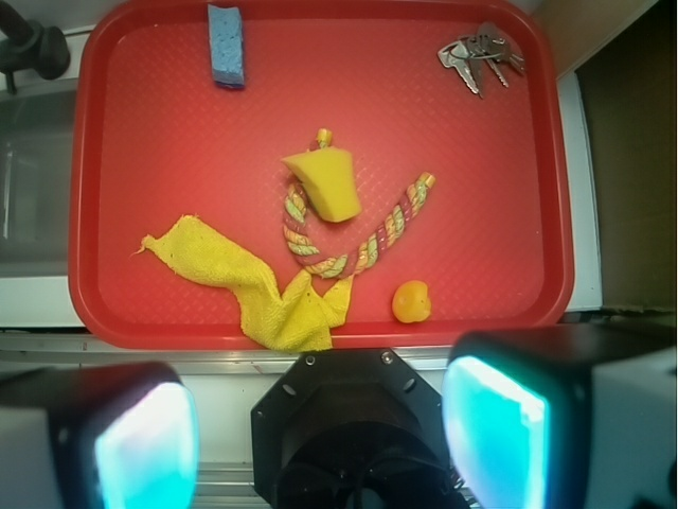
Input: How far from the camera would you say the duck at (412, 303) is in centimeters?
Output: 27.3
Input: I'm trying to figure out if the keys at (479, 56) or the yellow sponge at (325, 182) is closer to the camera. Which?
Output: yellow sponge
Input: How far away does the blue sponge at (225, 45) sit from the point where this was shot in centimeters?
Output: 27.7
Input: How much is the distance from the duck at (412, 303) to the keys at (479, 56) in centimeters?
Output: 22.9
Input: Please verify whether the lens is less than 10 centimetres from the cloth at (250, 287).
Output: nope
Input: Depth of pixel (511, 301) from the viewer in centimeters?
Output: 29.1
